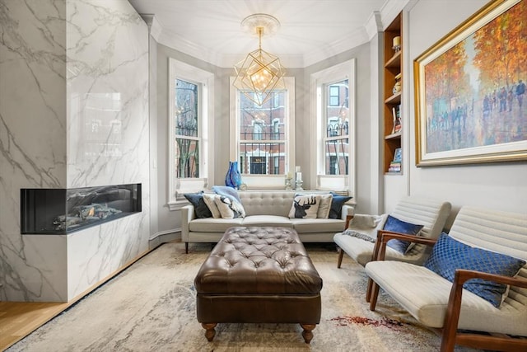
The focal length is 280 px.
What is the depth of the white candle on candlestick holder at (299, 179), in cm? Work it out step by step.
Edges: (298, 166), (299, 190)
Real span: about 40.3 cm
Span in the image = sqrt((299 - 298)^2 + (190 - 166)^2) = 24 px
Depth = focal length * real span / span in the image = 280 * 40.3 / 24 = 470.2 cm
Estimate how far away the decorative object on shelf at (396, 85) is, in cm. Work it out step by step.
Edges: (398, 73), (396, 93)
Real span: about 24.5 cm
Span in the image = sqrt((398 - 396)^2 + (93 - 73)^2) = 20 px
Depth = focal length * real span / span in the image = 280 * 24.5 / 20 = 343.0 cm
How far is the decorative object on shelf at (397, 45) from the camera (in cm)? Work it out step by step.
Edges: (396, 35), (396, 52)
Real span: about 20.2 cm
Span in the image = 52 - 35 = 17 px
Depth = focal length * real span / span in the image = 280 * 20.2 / 17 = 332.7 cm
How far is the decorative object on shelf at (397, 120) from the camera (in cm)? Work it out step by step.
Edges: (397, 105), (396, 132)
Real span: about 35.1 cm
Span in the image = sqrt((397 - 396)^2 + (132 - 105)^2) = 27 px
Depth = focal length * real span / span in the image = 280 * 35.1 / 27 = 364.0 cm
